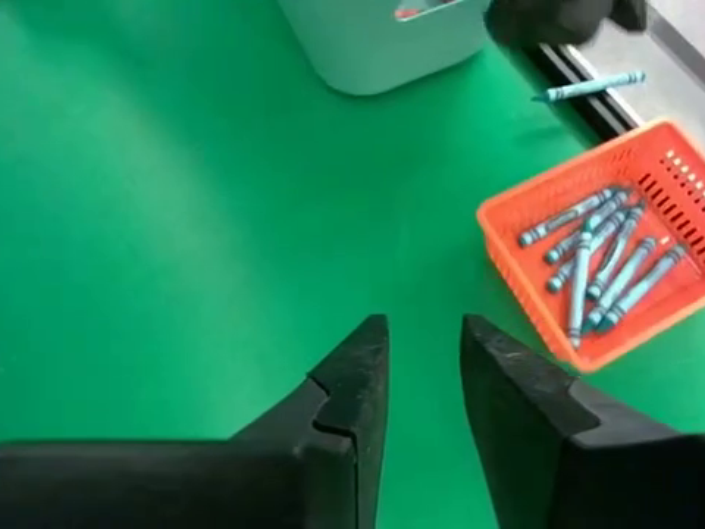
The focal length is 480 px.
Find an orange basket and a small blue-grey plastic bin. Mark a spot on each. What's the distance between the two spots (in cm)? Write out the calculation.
Orange basket: pixel (701, 213), depth ≈ 31.4 cm
Small blue-grey plastic bin: pixel (373, 50), depth ≈ 32.0 cm
Offset in the image plane ≈ 24.3 cm
Depth offset = 32.0 - 31.4 = 0.6 cm
Straight-line distance = sqrt(offset in the image plane^2 + depth offset^2) = sqrt(24.3^2 + 0.6^2) = 24.3 cm
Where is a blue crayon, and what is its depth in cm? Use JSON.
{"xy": [671, 257], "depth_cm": 32.4}
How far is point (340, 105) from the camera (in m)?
0.39
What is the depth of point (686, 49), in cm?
149.7
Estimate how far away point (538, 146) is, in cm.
37.4
